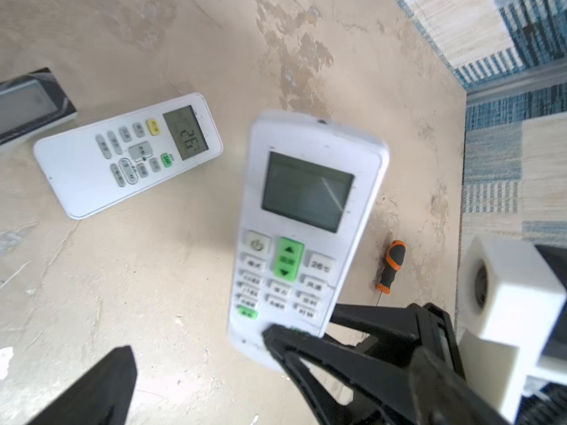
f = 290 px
Suppose the left side of the image were blacked out. Would the white remote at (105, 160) be hidden? Answer: Yes
Sliding the white remote straight sideways out of the frame, which way is the shorter trip, left or right? Answer: Left
